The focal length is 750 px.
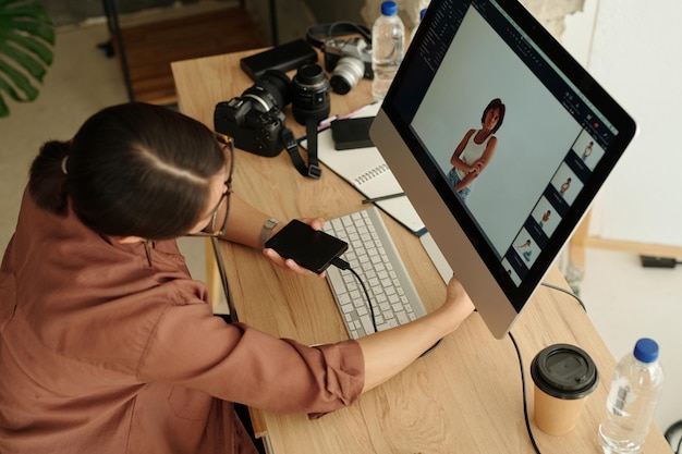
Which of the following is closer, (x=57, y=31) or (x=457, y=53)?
(x=457, y=53)

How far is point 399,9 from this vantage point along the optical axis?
2.06m

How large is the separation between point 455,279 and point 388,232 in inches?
8.6

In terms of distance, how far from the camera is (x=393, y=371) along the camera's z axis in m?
1.10

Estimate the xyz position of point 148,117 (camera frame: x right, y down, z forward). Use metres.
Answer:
(-0.24, -0.14, 0.94)

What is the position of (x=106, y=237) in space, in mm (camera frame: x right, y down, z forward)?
(-316, 15, 1017)

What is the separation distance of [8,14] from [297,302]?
185 cm

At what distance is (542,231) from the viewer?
3.14ft

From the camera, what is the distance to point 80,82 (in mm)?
3156

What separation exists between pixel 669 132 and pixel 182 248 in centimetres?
152

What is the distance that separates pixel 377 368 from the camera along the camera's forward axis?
3.56 ft

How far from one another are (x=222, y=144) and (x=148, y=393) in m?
0.39

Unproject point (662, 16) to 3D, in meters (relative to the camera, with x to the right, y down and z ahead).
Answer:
(0.75, -0.49, 1.76)

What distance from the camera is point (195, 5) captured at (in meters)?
3.57

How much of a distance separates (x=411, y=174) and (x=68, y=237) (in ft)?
1.82

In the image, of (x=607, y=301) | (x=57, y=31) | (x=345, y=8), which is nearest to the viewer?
(x=607, y=301)

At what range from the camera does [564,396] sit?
0.98 m

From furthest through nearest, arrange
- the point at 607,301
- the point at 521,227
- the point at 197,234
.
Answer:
the point at 607,301, the point at 197,234, the point at 521,227

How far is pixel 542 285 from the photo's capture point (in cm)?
126

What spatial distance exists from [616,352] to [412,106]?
3.80 feet

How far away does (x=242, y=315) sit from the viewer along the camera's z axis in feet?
4.02

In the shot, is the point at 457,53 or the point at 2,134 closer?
the point at 457,53

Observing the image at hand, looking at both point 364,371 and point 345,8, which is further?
point 345,8
